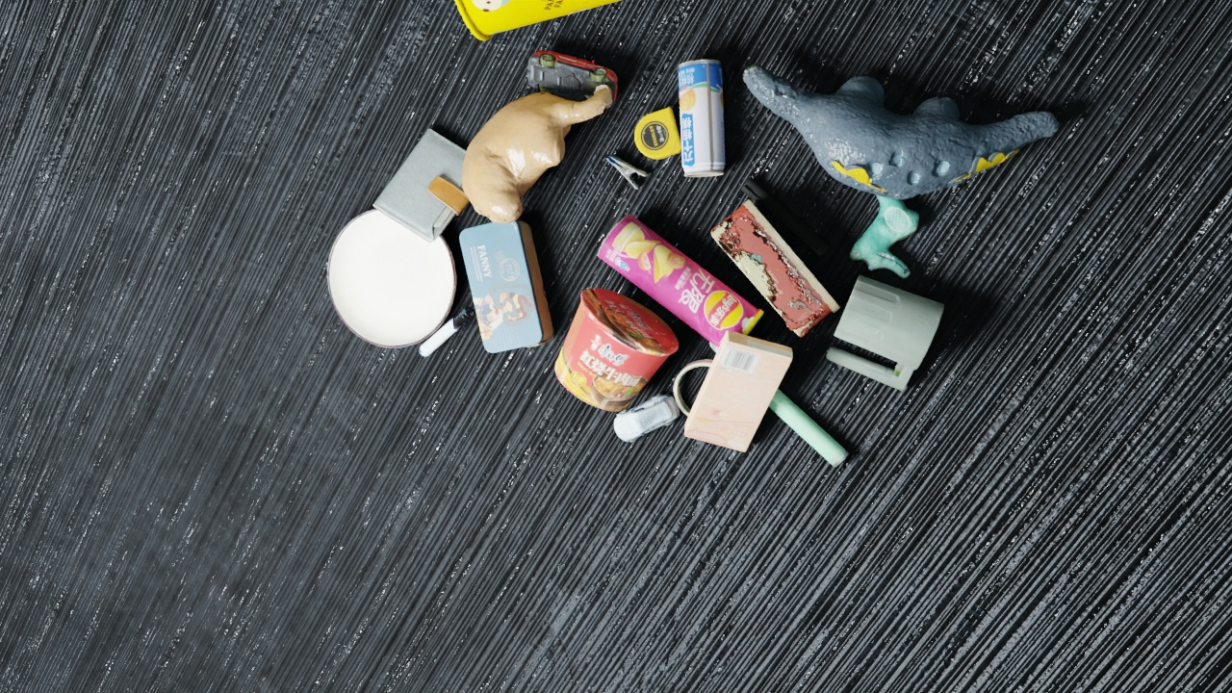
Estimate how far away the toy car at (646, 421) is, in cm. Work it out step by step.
Edge pixels: (614, 432), (676, 403)
Actual size ≈ 9.0 cm
Size in the image = √((676 - 614)² + (432 - 403)²) = 68 px
Focal length ≈ 880 px
Distance = focal length × actual size / size in the image = 880 × 9.0 / 68 = 116.5 cm
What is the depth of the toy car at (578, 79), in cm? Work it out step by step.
Edge pixels: (526, 66), (618, 90)
Actual size ≈ 11.9 cm
Size in the image = √((618 - 526)² + (90 - 66)²) = 95 px
Distance = focal length × actual size / size in the image = 880 × 11.9 / 95 = 110.2 cm
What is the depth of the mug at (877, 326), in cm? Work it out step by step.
Edge pixels: (904, 290), (869, 378)
Actual size ≈ 11.3 cm
Size in the image = √((904 - 869)² + (378 - 290)²) = 95 px
Distance = focal length × actual size / size in the image = 880 × 11.3 / 95 = 104.7 cm
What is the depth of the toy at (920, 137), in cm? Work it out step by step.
Edge pixels: (743, 71), (1058, 131)
Actual size ≈ 36.8 cm
Size in the image = √((1058 - 743)² + (131 - 71)²) = 321 px
Distance = focal length × actual size / size in the image = 880 × 36.8 / 321 = 100.9 cm
